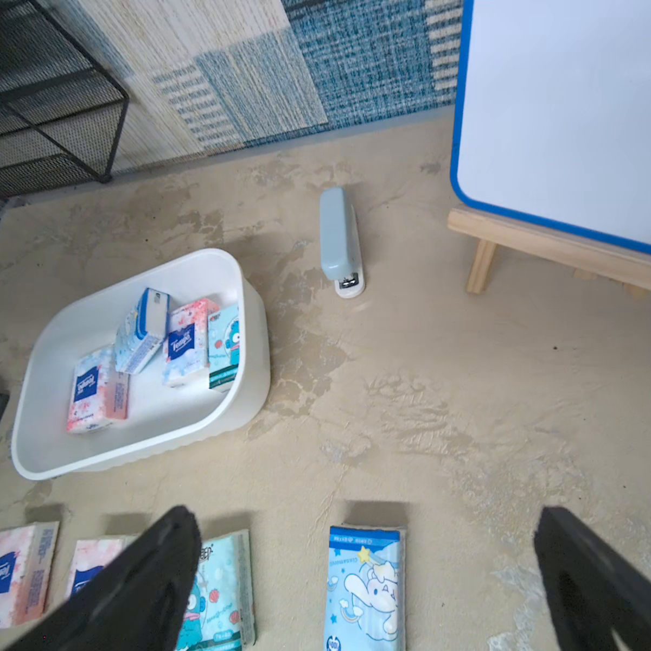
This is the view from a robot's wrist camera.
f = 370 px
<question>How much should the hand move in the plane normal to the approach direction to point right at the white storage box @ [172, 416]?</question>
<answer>200 mm to the left; 159 mm down</answer>
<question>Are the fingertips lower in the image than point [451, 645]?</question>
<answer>no</answer>
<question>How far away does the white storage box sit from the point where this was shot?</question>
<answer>373 mm</answer>
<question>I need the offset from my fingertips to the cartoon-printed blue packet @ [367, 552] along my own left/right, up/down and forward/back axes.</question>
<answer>1 mm to the left; 158 mm down; 97 mm forward</answer>
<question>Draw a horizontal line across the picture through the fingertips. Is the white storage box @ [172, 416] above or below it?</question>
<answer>above</answer>
